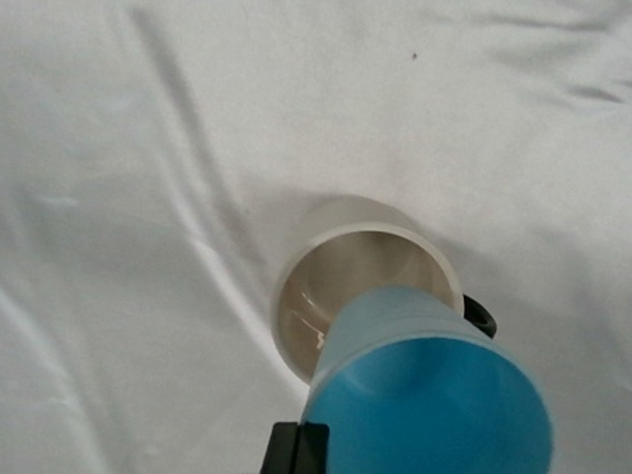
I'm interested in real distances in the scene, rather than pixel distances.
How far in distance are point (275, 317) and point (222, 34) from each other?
16.1 centimetres

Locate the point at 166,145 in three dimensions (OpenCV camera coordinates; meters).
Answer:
(-0.087, -0.053, 0.322)

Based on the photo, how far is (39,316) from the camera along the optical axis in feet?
1.15

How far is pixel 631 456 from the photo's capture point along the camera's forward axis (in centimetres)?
37.6

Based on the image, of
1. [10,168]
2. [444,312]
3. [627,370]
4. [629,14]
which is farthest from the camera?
[627,370]

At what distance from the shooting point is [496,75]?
12.29 inches

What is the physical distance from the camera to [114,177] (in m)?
0.33

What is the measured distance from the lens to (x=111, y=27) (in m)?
0.31

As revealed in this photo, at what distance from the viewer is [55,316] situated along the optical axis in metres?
0.35

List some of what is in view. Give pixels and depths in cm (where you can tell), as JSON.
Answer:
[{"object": "blue cup", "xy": [436, 414], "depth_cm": 21.9}, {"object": "white mug", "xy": [352, 290]}]

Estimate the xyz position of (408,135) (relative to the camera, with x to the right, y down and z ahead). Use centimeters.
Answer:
(5.5, -5.9, 32.1)

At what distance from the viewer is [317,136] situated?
12.65 inches

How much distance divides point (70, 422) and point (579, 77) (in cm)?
39.2

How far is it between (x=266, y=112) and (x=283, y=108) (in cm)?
1.0

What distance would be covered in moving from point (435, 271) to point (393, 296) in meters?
0.06

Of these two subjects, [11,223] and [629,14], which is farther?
[11,223]

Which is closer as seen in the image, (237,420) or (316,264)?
(316,264)

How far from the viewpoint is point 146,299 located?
346 mm
